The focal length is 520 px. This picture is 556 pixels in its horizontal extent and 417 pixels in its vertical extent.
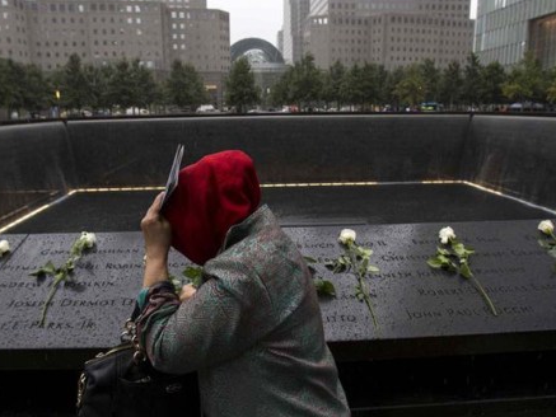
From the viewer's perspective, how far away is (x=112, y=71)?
44970mm

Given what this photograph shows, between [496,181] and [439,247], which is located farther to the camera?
[496,181]

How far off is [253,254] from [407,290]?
5.70 feet

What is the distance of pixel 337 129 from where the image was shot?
1440 cm

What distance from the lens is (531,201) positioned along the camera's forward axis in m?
11.7

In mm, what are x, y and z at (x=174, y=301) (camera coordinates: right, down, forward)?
(-269, 244, 1328)

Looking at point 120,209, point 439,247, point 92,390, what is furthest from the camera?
point 120,209

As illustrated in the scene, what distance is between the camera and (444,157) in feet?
48.3

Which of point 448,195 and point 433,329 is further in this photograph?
point 448,195

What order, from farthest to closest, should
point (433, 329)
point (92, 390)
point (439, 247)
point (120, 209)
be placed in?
point (120, 209) → point (439, 247) → point (433, 329) → point (92, 390)

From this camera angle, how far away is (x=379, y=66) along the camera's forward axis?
184 feet

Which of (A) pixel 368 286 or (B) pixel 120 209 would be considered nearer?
(A) pixel 368 286

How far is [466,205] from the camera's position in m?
10.9

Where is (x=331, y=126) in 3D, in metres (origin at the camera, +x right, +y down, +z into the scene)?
(1.43, -2.22, 14.40)

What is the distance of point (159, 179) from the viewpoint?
44.9 feet

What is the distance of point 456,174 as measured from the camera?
48.8 feet

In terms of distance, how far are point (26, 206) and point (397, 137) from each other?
958 cm

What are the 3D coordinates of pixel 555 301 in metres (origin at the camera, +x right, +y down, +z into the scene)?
(1.42, 0.48, 2.80)

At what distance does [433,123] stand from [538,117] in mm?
2833

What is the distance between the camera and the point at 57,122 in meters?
13.4

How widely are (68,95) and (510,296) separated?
44.8 metres

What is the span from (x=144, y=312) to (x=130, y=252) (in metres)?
1.78

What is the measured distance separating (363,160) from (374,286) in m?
11.8
